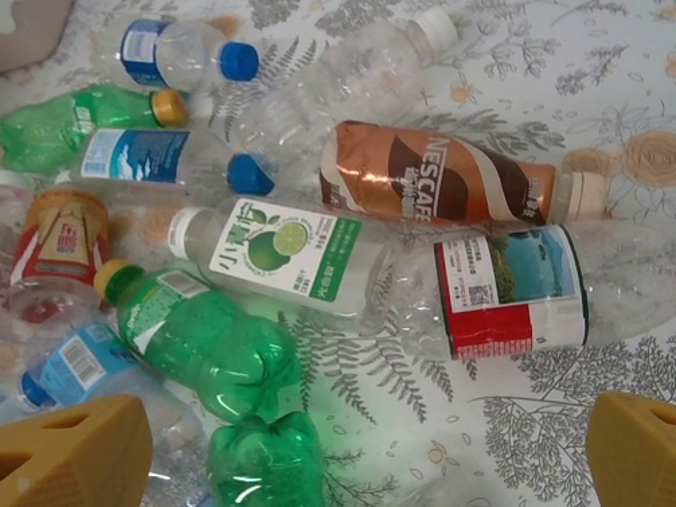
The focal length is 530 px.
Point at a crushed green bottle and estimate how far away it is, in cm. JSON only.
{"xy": [266, 467], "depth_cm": 26.8}
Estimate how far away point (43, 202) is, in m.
0.40
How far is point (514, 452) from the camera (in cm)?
27.9
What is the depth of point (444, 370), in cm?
30.7
